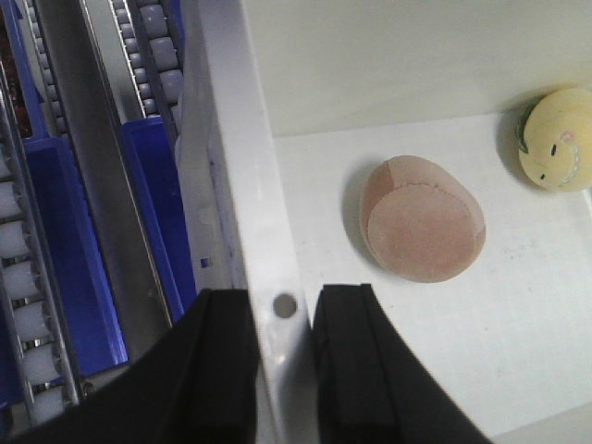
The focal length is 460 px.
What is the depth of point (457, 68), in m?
0.32
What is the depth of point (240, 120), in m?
0.11
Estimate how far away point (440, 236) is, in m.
0.32
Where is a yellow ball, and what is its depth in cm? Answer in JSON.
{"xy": [556, 153], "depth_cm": 37.1}
